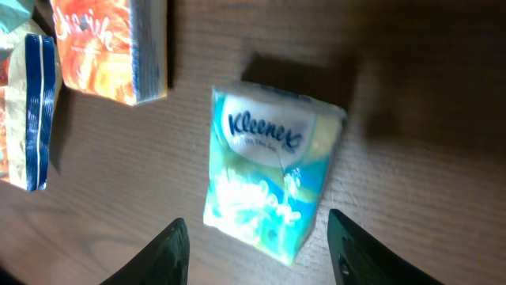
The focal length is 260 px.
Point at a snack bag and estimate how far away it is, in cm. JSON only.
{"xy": [111, 31], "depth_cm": 10.9}
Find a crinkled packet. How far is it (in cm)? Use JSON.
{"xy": [277, 127], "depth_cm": 9.2}
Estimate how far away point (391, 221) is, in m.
0.122
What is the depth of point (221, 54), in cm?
12.5
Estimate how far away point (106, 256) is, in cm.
24.0
